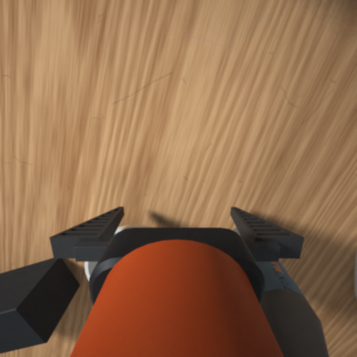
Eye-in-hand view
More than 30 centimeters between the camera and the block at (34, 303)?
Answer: Nope
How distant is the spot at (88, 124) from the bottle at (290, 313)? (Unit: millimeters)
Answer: Approx. 186 millimeters
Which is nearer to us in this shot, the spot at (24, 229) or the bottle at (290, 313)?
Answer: The bottle at (290, 313)
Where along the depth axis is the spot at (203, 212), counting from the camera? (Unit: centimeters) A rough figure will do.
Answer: Approx. 18 centimeters
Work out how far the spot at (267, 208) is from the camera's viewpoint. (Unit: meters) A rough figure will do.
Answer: Approx. 0.18 meters
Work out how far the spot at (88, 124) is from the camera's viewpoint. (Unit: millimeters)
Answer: Approx. 152 millimeters
